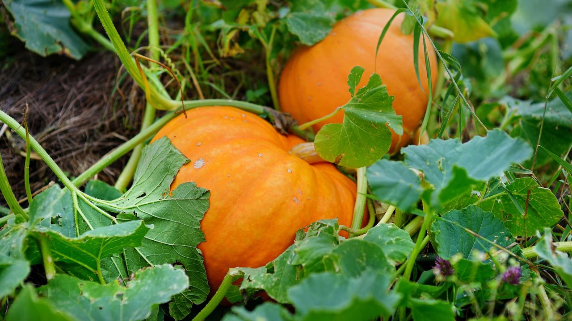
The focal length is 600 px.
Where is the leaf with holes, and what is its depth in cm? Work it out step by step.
Pixel: (115, 294)
Edge pixels: (47, 300), (188, 284)
Span in pixels = sqrt((188 - 47)^2 + (300 - 284)^2) = 142 px
Actual span: about 15.8 cm
Distance from the camera = focal length * actual span / span in pixels = 600 * 15.8 / 142 = 66.8 cm
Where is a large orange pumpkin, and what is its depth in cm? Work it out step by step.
Pixel: (253, 187)
Edge pixels: (172, 120), (349, 224)
Span in pixels = sqrt((349 - 172)^2 + (224 - 120)^2) = 205 px
Actual span: about 28.9 cm
Distance from the camera = focal length * actual span / span in pixels = 600 * 28.9 / 205 = 84.6 cm
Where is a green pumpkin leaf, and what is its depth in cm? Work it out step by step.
Pixel: (445, 169)
Edge pixels: (372, 188), (530, 147)
Span in pixels = sqrt((530 - 372)^2 + (188 - 147)^2) = 163 px
Actual span: about 17.9 cm
Distance from the camera = focal length * actual span / span in pixels = 600 * 17.9 / 163 = 65.9 cm
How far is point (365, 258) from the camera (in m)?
0.666
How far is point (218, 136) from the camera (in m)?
0.905
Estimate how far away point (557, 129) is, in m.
1.042
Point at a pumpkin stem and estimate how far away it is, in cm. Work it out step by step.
Pixel: (306, 152)
Edge pixels: (292, 146), (326, 161)
Span in pixels = sqrt((326 - 292)^2 + (161 - 146)^2) = 37 px
Actual span: about 5.9 cm
Distance from the camera = focal length * actual span / span in pixels = 600 * 5.9 / 37 = 95.7 cm
